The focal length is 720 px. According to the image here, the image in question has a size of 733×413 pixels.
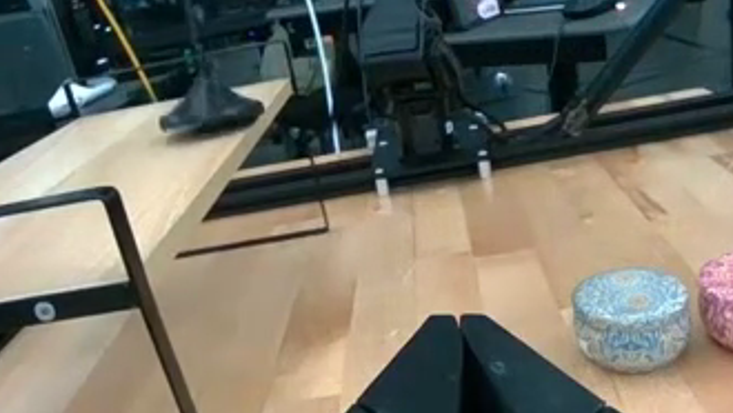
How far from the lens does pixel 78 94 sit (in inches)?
86.60

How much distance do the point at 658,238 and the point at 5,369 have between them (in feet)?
1.67

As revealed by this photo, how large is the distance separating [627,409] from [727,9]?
637 mm

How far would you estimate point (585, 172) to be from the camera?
0.70 metres

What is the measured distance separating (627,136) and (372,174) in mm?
273

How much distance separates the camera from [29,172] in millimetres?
477

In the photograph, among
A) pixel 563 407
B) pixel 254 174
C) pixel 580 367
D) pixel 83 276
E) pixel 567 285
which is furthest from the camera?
pixel 254 174

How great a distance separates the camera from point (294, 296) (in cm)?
56.9

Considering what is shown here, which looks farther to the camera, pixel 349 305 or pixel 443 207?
pixel 443 207

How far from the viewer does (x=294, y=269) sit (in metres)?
0.62

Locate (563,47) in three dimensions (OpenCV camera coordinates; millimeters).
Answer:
(318, -256, 1156)

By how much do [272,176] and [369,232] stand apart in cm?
21.5

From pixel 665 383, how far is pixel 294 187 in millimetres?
492

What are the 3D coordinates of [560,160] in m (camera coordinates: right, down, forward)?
(0.204, -0.047, 0.748)

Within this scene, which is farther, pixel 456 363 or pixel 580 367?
pixel 580 367

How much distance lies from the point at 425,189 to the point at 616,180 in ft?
0.62

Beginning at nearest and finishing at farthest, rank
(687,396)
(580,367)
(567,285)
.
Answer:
(687,396)
(580,367)
(567,285)

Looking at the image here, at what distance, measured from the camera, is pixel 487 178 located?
0.74 metres

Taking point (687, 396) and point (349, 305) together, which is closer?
point (687, 396)

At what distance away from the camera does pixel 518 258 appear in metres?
0.55

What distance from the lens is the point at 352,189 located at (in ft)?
2.58

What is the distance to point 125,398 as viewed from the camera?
47.6cm

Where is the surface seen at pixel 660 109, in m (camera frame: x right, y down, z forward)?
(0.325, -0.106, 0.783)
